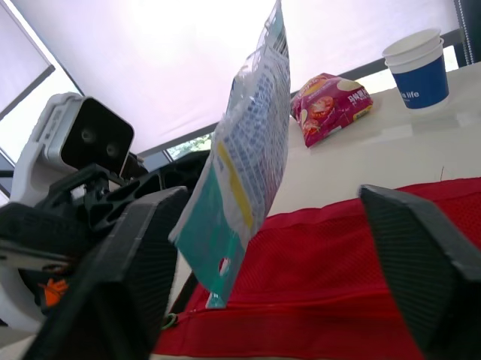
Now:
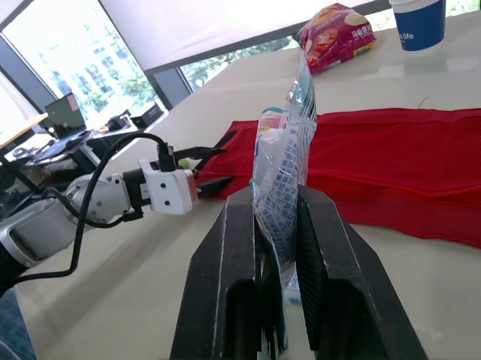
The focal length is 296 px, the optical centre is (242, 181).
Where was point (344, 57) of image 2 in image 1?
[344, 122]
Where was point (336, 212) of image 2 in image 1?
on the gripper
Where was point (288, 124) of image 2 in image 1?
moved
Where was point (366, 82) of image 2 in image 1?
[378, 145]
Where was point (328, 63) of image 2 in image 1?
[329, 130]
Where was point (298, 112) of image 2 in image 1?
moved
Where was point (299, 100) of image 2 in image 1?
moved
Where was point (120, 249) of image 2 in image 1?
out of view
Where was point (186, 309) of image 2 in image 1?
on the gripper
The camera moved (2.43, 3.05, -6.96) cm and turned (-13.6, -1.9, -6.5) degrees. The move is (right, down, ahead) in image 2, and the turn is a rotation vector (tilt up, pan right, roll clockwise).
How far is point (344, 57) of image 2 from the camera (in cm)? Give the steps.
Match in image 1: (344, 122)
Lens distortion: small
With the camera's turn undone = (344, 122) rotated by (13.6, 1.9, 6.5) degrees = (374, 57)
Shift in x = 374 - 344 = 30 px
Pixels from centre = 374 - 242 = 132 px
Depth = (focal length * move right - pixels from centre * move ahead) / shift = (296 * 2.43 - 132 * (-6.96)) / 30 = (719.28 - (-918.72)) / 30 = 1638 / 30 = 54.6 cm
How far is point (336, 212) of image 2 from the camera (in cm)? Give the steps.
Match in image 1: it moves with the camera, so can't triangulate
Depth by eye ≈ 7.2 cm
